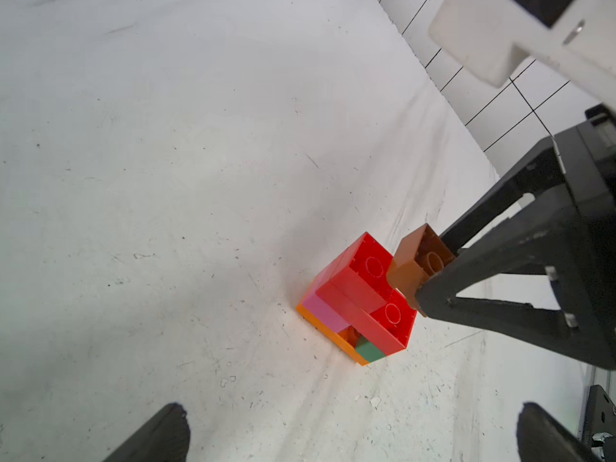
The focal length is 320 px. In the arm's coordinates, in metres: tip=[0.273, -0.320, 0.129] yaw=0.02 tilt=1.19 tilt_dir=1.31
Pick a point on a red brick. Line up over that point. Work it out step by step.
Red brick: at (364, 289)
Going straight down, the gripper lands at: (230, 449)
Offset right in the image ≈ 0.041 m
Offset up in the image ≈ 0.070 m
Image right, in the arm's axes = (cos(yaw), sin(yaw)) = (cos(0.02), sin(0.02)) = (1.000, 0.020)
Image up, in the arm's axes = (-sin(yaw), cos(yaw)) = (-0.020, 1.000)
Move = offset right * image right + offset up * image up = 0.041 * (1.000, 0.020) + 0.070 * (-0.020, 1.000) = (0.040, 0.071) m
Goal = tip + move = (0.273, -0.320) + (0.040, 0.071) = (0.313, -0.249) m
Distance to move = sqrt(0.040^2 + 0.071^2) = 0.081 m
Lined up to begin with (within 0.02 m)? 0.081 >= 0.02, so no
